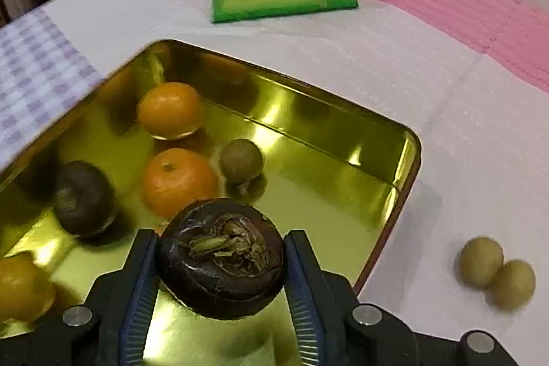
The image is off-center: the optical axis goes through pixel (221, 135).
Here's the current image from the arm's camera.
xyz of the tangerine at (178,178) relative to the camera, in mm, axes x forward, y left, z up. (192, 21, -18)
